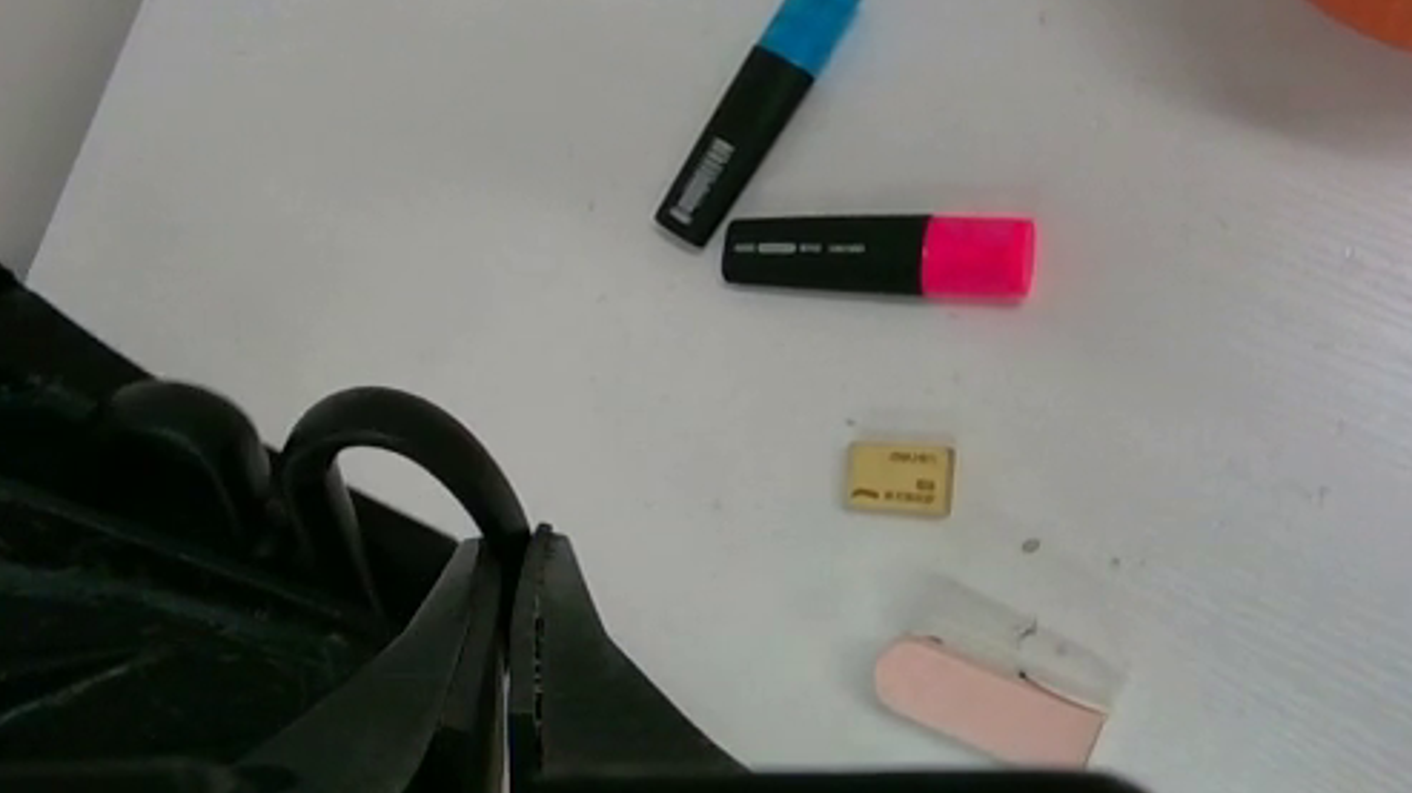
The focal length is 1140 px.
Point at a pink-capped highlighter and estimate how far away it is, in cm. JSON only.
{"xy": [889, 256], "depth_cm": 37.1}
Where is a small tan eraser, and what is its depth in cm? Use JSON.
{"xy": [895, 476], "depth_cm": 36.5}
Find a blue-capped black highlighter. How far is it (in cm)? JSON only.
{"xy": [774, 78], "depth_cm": 40.0}
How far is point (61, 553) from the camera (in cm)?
13.7
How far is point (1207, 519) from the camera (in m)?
0.329
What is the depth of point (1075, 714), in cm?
31.5
